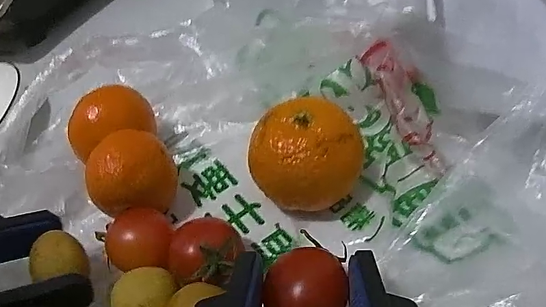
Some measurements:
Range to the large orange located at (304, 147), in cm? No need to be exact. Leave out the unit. 15
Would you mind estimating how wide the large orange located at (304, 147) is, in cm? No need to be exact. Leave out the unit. 4
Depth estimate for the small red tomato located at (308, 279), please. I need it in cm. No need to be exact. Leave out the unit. 11
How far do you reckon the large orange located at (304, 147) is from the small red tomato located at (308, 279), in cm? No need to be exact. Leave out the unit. 5
